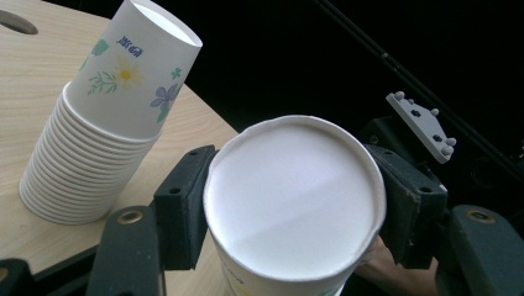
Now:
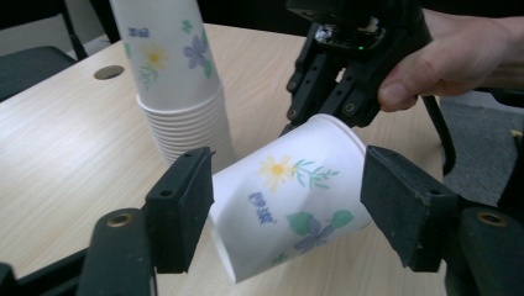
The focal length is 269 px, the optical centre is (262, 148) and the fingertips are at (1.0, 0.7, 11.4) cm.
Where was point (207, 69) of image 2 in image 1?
[162, 114]
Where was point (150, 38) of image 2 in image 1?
[137, 59]
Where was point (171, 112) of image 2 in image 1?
[95, 128]
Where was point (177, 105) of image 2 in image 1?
[107, 126]
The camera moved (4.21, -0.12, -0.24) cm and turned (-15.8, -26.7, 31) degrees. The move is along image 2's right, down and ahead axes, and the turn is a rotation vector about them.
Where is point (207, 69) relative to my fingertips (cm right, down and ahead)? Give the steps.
Match in image 1: (162, 114)
Lens distortion: small
Without the rotation = (162, 114) rotated by (15.8, 26.7, -31) degrees = (262, 66)
Disparity in x = 262 - 207 = 55 px
Pixels from centre = 262 - 262 = 0 px
Depth = (focal length · move right - pixels from centre · move ahead) / disparity = (269 · 4.21 - 0 · (-0.24)) / 55 = (1132.49 - 0) / 55 = 1132.49 / 55 = 20.6 cm
Right of the camera = (x - centre x) · depth / focal length = (207 - 262) · 20.6 / 269 = -4.2 cm
Down from the camera = (y - centre y) · depth / focal length = (69 - 148) · 20.6 / 269 = -6.0 cm
From the fingertips = (right, down, depth) - fingertips = (-4.2, -6.0, 20.6) - (1.0, 0.7, 11.4) = (-5.2, -6.7, 9.2) cm
Between the fingers? no
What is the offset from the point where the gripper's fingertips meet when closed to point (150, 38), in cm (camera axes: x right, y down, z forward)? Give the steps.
Match in image 1: (137, 59)
Lens distortion: small
Without the rotation = (137, 59) rotated by (15.8, 26.7, -31) degrees = (215, 34)
Disparity in x = 215 - 150 = 65 px
Pixels from centre = 215 - 262 = -47 px
Depth = (focal length · move right - pixels from centre · move ahead) / disparity = (269 · 4.21 - (-47) · (-0.24)) / 65 = (1132.49 - 11.28) / 65 = 1121.21 / 65 = 17.2 cm
Right of the camera = (x - centre x) · depth / focal length = (150 - 262) · 17.2 / 269 = -7.2 cm
Down from the camera = (y - centre y) · depth / focal length = (38 - 148) · 17.2 / 269 = -7.0 cm
From the fingertips = (right, down, depth) - fingertips = (-7.2, -7.0, 17.2) - (1.0, 0.7, 11.4) = (-8.2, -7.7, 5.8) cm
Between the fingers? no
